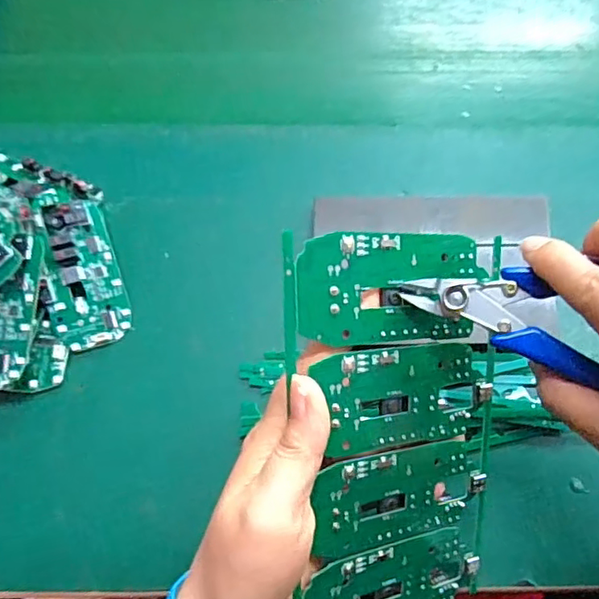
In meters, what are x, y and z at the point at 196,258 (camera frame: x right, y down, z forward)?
(-0.062, -0.023, 0.380)

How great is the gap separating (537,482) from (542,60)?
0.987 feet

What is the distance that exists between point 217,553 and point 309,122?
0.295m

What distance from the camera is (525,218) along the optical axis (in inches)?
13.86

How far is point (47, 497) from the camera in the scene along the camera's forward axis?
337 millimetres

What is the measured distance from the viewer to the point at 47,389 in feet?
1.181

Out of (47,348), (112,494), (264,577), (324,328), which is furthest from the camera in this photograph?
(47,348)

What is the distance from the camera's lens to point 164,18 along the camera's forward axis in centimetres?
47.2

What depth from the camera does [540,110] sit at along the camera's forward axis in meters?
0.395

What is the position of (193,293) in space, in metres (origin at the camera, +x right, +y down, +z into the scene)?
(-0.063, -0.001, 0.372)

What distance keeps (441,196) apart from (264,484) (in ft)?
0.785

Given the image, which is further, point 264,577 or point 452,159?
point 452,159

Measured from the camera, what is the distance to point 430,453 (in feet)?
0.841

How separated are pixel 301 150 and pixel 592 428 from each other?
0.879ft

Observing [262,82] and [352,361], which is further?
[262,82]

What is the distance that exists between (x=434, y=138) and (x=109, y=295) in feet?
0.759

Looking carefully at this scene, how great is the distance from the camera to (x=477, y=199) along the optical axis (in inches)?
14.50

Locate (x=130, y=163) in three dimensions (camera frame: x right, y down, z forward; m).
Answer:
(-0.106, -0.085, 0.413)

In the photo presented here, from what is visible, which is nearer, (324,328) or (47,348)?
(324,328)

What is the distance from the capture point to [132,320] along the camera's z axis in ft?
1.218

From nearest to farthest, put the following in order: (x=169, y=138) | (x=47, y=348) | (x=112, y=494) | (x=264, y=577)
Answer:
(x=264, y=577), (x=112, y=494), (x=47, y=348), (x=169, y=138)

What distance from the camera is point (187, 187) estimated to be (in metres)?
0.401

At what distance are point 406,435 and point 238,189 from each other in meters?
0.213
